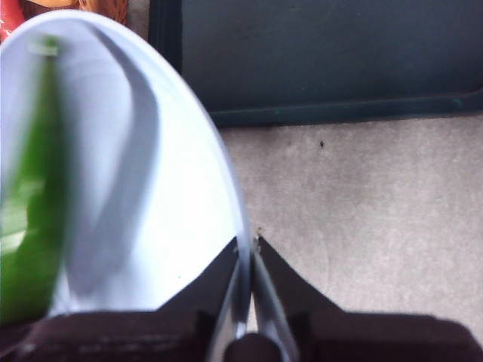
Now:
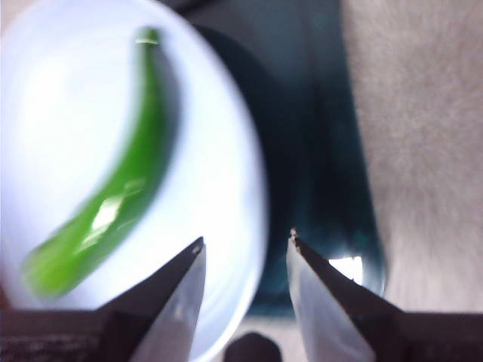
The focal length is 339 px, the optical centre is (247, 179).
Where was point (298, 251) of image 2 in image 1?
on the gripper
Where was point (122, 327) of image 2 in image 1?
on the gripper
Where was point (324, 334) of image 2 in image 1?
on the gripper
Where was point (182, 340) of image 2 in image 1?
on the gripper
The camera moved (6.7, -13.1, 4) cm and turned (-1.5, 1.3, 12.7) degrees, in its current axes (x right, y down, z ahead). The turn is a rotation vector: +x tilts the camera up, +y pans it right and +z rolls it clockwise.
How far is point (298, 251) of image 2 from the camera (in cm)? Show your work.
In image 1: it moves with the camera, so can't triangulate
Estimated depth ~ 11.5 cm
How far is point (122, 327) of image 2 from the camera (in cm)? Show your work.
In image 1: it moves with the camera, so can't triangulate
Estimated depth ~ 6.1 cm
